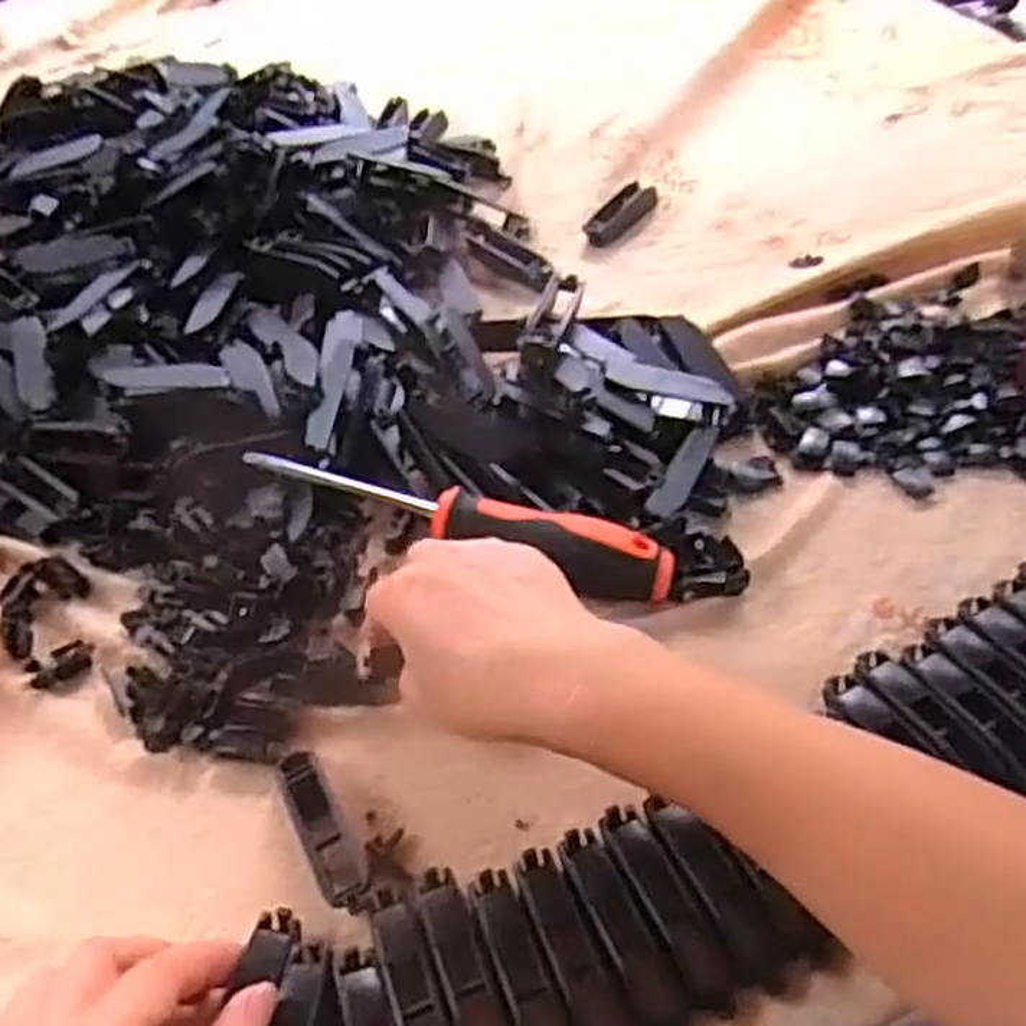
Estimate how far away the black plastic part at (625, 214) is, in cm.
60.8
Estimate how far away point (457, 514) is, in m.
0.409
